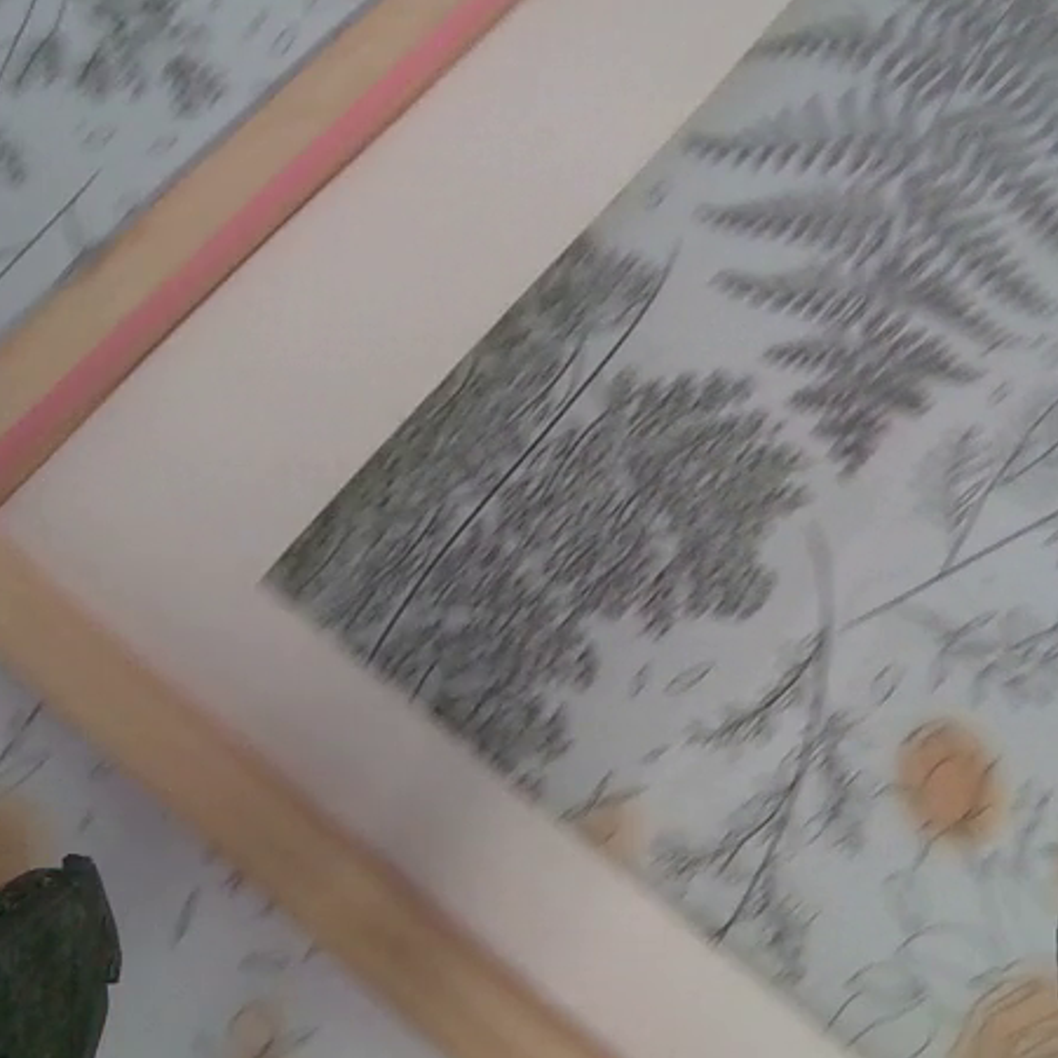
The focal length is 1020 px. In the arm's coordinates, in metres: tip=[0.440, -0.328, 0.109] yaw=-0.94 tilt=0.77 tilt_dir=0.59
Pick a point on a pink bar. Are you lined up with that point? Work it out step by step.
Pink bar: at (317, 165)
Where the gripper would land if lowered vertically: (562, 910)
Error right in the picture ≈ -0.053 m
Error up in the picture ≈ 0.156 m
Picture right, in the arm's axes = (cos(yaw), sin(yaw)) = (cos(-0.94), sin(-0.94)) = (0.590, -0.808)
Picture up, in the arm's axes = (-sin(yaw), cos(yaw)) = (0.808, 0.590)
Move = error right · picture right + error up · picture up = -0.053 · (0.590, -0.808) + 0.156 · (0.808, 0.590) = (0.095, 0.135) m
Goal = tip + move = (0.440, -0.328) + (0.095, 0.135) = (0.535, -0.193) m
Distance to move = √(0.095² + 0.135²) = 0.165 m
Lined up (within 0.02 m)? 0.165 ≥ 0.02, so no
